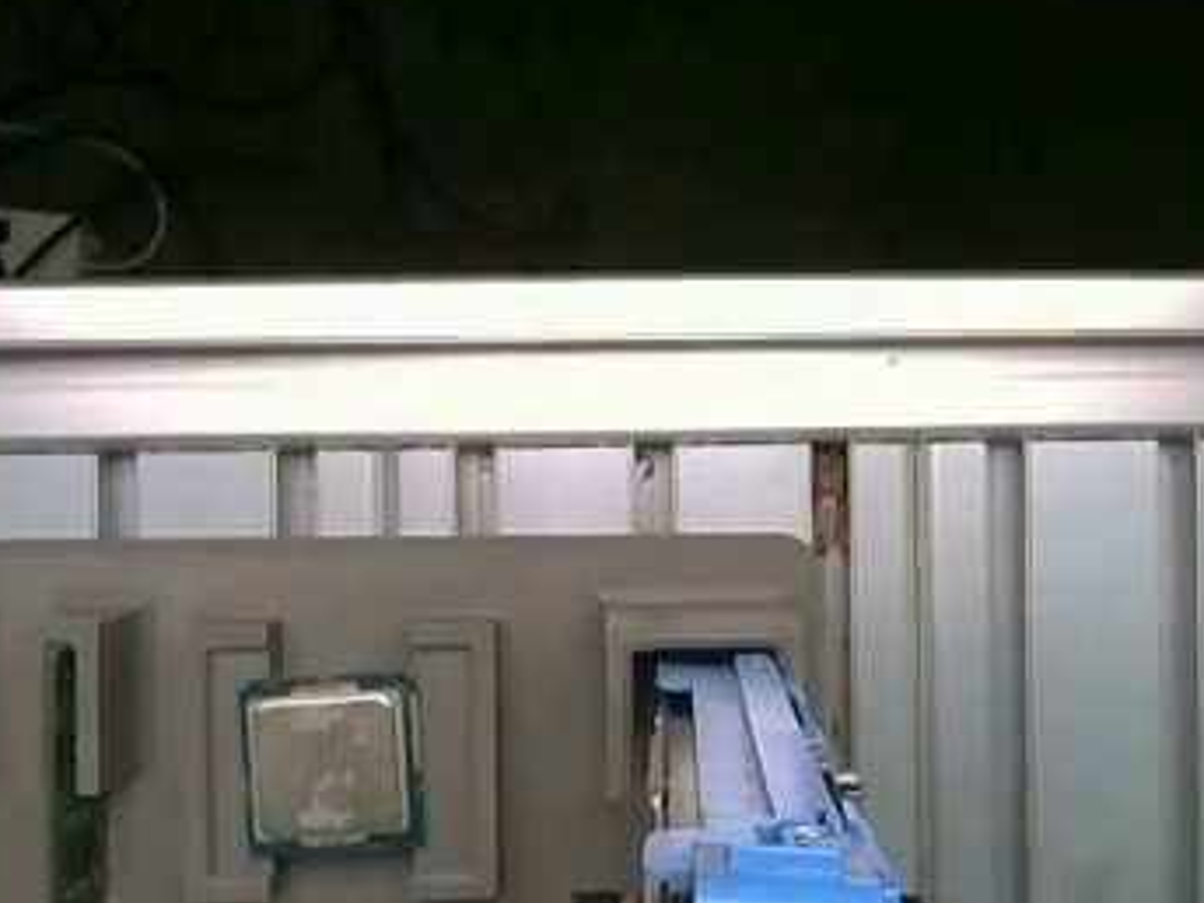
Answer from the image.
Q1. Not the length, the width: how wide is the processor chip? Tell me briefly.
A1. 35 mm or so.

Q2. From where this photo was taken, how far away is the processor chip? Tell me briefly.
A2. 288 mm from the camera.

